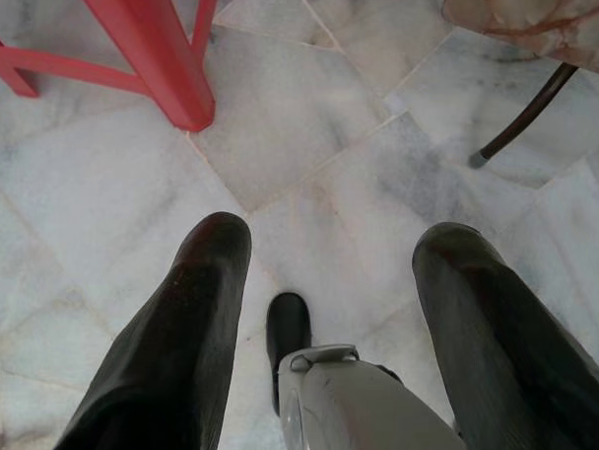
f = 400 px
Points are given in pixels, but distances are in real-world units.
The vector from point <520, 31> to point <239, 413> has a length of 0.64 meters.
Judging by eye, point <565, 169> is 0.70 meters from the camera.
Along the camera's viewing axis, point <520, 31> is 0.43 meters out.
The estimated distance from point <374, 370> to point <565, 169> is 0.63 meters.
Point <124, 110> lies at roughly 0.67 meters from the camera.
Measured from the camera, point <298, 96> is 0.69 meters away.
The camera is separated from point <239, 413> by 0.63 meters.
